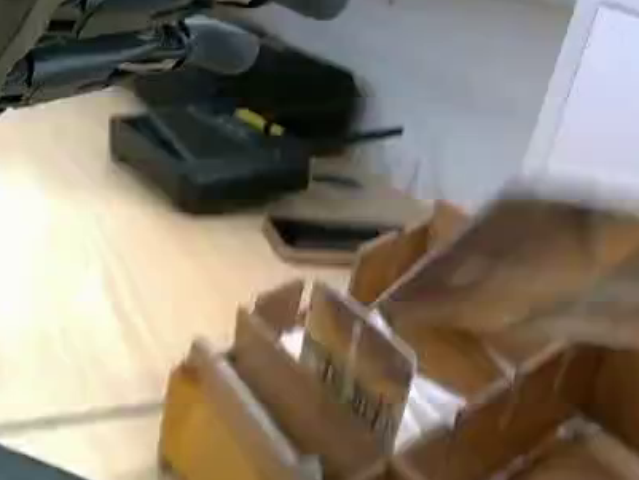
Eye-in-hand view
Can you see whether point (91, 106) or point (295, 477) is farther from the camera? point (91, 106)
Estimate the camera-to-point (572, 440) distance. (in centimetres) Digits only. 27.7
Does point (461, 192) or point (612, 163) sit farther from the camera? point (461, 192)
